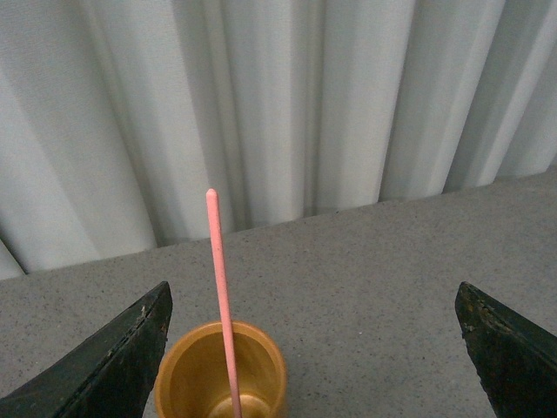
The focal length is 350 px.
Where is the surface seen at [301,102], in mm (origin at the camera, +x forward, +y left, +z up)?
(431, -28, 138)

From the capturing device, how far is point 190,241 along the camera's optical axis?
526 mm

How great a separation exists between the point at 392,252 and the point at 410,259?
0.077 ft

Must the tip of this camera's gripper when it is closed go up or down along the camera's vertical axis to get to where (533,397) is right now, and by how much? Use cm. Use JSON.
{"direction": "down", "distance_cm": 1.7}

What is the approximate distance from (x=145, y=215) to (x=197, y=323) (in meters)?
0.177

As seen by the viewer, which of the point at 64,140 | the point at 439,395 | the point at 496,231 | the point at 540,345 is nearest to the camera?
the point at 540,345

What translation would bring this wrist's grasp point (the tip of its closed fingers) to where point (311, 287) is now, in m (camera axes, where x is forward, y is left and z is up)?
(0.327, -0.032, -0.070)

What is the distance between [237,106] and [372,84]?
6.88 inches

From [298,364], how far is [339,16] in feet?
1.297

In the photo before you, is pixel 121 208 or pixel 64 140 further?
pixel 121 208

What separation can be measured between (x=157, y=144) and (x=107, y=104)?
71mm

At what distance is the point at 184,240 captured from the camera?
0.527m

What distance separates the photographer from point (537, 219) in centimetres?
51.3

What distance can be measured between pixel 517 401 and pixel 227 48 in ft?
1.380

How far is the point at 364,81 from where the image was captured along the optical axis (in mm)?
439

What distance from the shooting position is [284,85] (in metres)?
0.409

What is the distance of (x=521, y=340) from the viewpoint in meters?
0.075

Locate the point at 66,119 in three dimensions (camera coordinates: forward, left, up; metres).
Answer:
(0.352, 0.218, 0.096)

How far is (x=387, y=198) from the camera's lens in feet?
1.977

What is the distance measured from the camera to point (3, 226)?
0.432m

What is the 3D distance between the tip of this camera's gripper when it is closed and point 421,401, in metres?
0.299

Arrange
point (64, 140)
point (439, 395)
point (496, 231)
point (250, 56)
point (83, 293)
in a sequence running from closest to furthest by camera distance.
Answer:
1. point (439, 395)
2. point (64, 140)
3. point (250, 56)
4. point (83, 293)
5. point (496, 231)

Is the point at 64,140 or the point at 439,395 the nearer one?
the point at 439,395

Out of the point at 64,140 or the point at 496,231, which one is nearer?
the point at 64,140

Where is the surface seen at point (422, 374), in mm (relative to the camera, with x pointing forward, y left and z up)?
(341, -143, -161)

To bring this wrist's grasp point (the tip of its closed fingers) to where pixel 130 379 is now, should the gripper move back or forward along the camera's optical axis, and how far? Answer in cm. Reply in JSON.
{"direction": "back", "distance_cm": 2.2}

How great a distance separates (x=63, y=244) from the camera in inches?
17.80
